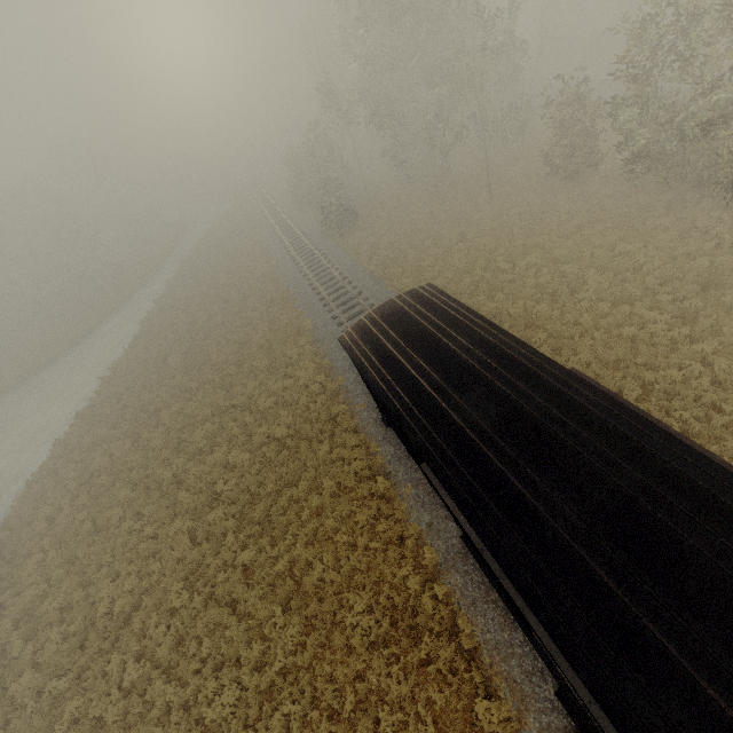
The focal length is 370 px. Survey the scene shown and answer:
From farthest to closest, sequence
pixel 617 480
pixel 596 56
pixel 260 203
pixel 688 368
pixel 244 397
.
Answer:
pixel 260 203 > pixel 596 56 > pixel 244 397 > pixel 688 368 > pixel 617 480

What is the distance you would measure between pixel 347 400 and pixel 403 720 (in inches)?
427

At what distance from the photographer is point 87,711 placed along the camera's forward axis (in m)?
11.7

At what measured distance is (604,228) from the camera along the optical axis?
18.9m

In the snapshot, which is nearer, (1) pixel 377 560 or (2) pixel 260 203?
(1) pixel 377 560

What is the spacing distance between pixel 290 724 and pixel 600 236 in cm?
2240

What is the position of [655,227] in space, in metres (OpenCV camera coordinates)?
(13.88, -6.68, 17.59)

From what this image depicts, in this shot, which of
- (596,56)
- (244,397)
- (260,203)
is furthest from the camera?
(260,203)

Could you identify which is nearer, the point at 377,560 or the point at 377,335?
the point at 377,335

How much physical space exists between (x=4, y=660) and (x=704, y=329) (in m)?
28.5

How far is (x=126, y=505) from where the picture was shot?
1775cm

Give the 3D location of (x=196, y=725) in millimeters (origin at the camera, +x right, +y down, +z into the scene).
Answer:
(-4811, 10157, 10367)

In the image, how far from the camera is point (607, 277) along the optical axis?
16.5 m

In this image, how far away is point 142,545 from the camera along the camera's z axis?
15406 millimetres

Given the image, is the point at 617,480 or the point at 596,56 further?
the point at 596,56

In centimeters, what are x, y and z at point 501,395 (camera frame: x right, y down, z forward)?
(269, 58, 732)

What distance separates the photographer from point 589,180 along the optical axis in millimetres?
22297

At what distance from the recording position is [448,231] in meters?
24.8

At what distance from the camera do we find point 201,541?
14703 mm
